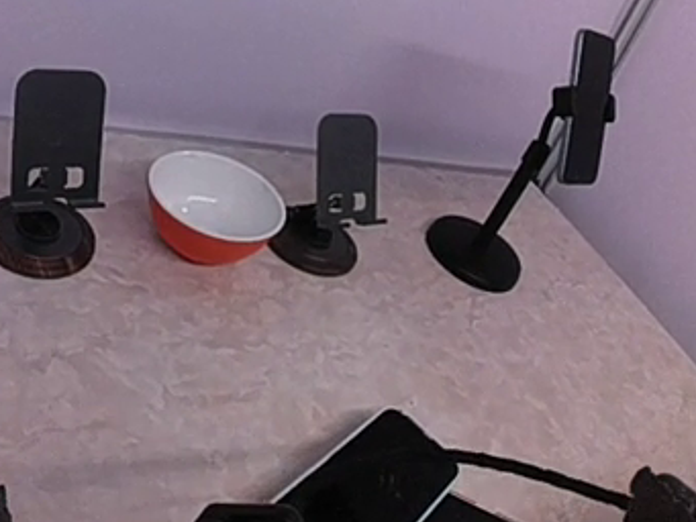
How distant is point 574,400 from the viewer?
0.657m

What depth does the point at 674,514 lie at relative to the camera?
0.086 meters

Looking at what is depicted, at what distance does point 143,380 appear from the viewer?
47.1 centimetres

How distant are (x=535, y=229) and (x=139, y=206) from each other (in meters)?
0.520

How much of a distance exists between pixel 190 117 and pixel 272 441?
0.401 meters

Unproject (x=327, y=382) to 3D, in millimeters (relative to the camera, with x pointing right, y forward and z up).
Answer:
(-15, 547, -93)

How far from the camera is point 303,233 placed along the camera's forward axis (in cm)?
67.0

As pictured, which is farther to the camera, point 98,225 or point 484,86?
point 484,86

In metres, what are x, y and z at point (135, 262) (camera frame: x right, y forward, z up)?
(-0.168, 0.556, -0.003)

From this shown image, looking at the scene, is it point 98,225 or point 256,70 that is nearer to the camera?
point 98,225

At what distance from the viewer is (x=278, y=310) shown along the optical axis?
0.589 m

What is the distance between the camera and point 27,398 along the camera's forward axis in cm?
41.7

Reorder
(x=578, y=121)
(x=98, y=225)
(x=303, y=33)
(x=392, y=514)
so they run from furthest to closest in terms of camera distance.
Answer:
1. (x=303, y=33)
2. (x=578, y=121)
3. (x=98, y=225)
4. (x=392, y=514)

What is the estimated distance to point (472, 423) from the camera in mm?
577

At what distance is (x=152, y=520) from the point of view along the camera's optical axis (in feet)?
1.292

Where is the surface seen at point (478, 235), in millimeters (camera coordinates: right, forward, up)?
(141, 771, 26)

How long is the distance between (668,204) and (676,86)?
164mm

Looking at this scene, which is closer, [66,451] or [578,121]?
[66,451]

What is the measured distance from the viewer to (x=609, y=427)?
0.644m

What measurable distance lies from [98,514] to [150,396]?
0.101 m

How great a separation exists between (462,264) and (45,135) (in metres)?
0.444

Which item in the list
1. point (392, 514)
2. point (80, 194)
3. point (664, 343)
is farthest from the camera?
point (664, 343)

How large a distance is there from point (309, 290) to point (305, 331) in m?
0.055
